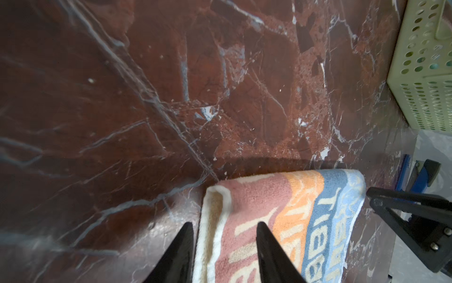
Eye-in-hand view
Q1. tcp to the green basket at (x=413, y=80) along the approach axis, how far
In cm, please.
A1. 21.7 cm or so.

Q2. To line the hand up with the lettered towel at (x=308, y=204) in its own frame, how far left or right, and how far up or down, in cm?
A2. Move the gripper 9.2 cm to the right and 4.7 cm down.

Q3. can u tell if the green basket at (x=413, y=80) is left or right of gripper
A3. It's right for the green basket at (x=413, y=80).

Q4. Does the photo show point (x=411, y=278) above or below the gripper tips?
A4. In the photo, point (x=411, y=278) is below the gripper tips.

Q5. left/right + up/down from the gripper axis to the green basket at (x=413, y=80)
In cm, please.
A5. To line the gripper up with the green basket at (x=413, y=80) in its own frame, it should move 32.1 cm to the right and 5.4 cm up.

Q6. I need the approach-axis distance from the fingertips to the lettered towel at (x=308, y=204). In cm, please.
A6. I'd say 6.2 cm.

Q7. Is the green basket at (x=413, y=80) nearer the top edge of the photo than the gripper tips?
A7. Yes.

